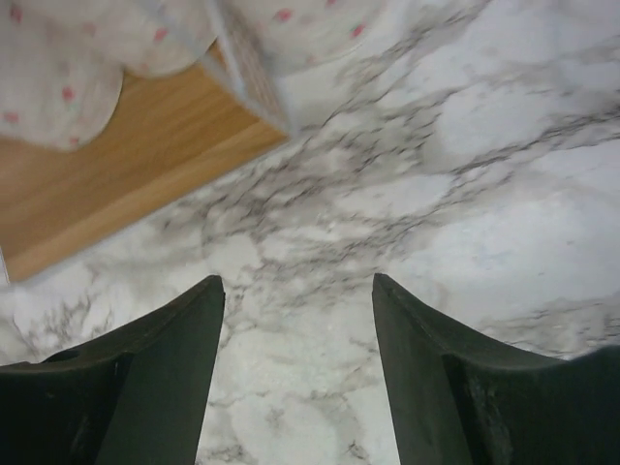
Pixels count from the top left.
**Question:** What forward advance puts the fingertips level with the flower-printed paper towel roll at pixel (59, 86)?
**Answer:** 16.5 cm.

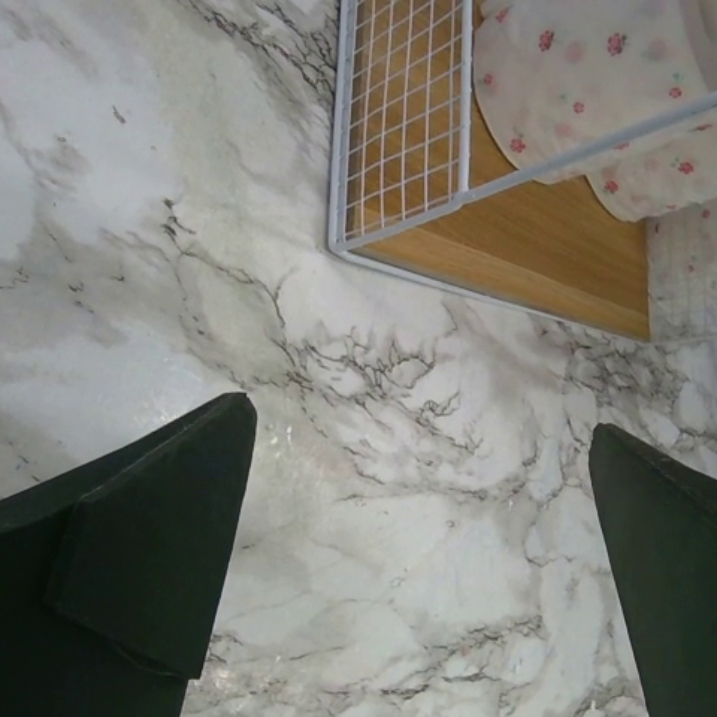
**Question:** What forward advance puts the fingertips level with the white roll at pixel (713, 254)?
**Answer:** 26.5 cm.

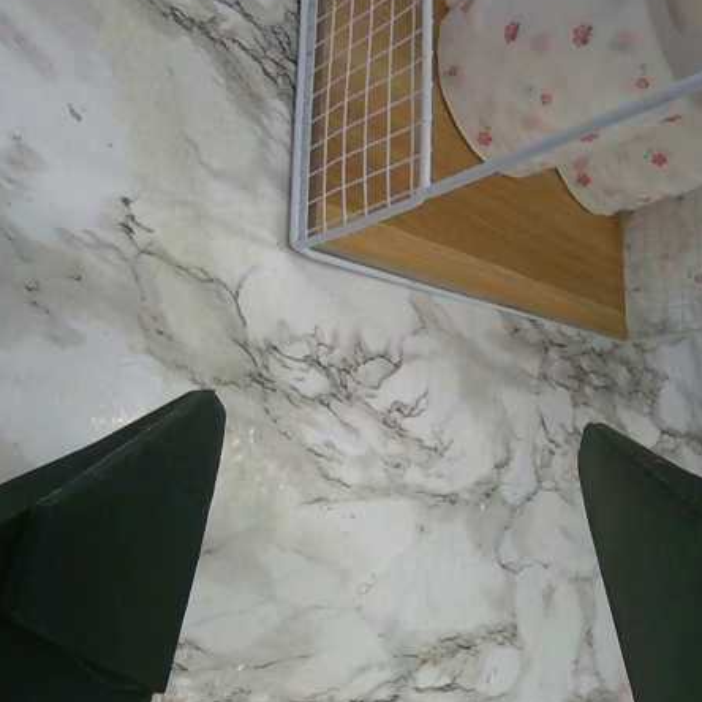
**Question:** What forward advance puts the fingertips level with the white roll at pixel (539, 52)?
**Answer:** 22.7 cm.

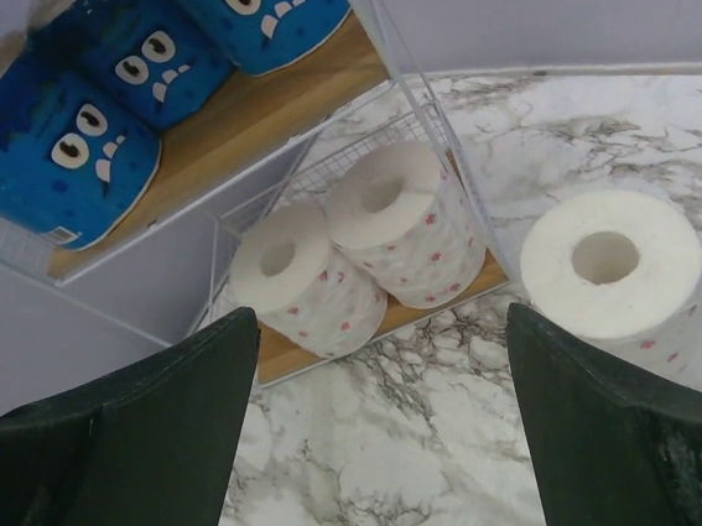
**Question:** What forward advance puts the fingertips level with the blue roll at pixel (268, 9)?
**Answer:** 22.8 cm.

